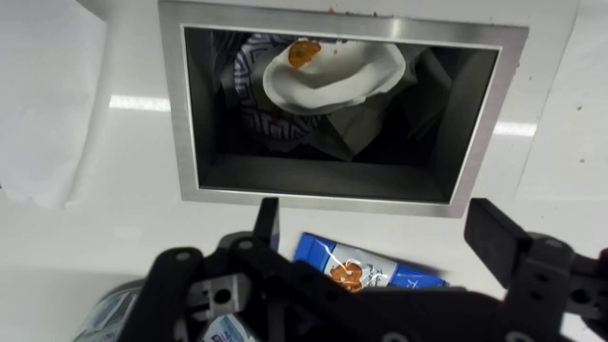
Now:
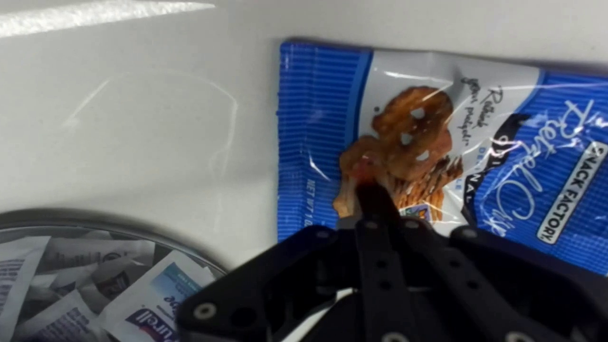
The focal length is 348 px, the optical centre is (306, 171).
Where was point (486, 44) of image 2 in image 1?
[372, 257]
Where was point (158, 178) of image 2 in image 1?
hidden
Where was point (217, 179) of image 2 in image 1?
hidden
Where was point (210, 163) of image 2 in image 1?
hidden
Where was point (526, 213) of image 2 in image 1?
hidden
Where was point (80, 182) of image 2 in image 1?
hidden
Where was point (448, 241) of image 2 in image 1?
on the gripper
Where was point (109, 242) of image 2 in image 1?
hidden
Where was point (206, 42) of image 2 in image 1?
hidden
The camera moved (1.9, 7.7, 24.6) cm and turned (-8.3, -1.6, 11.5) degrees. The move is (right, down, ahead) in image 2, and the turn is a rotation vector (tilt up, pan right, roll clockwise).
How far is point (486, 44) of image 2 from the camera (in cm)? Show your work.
Match in image 1: (372, 257)
Lens distortion: small
Corrected for the turn = (372, 257) rotated by (8.3, 1.6, -11.5) degrees = (391, 190)
Parallax in y = 190 − 44 = 146 px
Pixels from centre = 190 − 171 = 19 px
Depth = (focal length × move down − pixels from centre × move ahead) / parallax = (348 × 7.7 − 19 × 24.6) / 146 = (2679.6 − 467.4) / 146 = 2212.2 / 146 = 15.2 cm
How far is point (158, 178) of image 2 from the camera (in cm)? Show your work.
Match in image 1: hidden, so can't triangulate
Estimated depth ≈ 18.1 cm
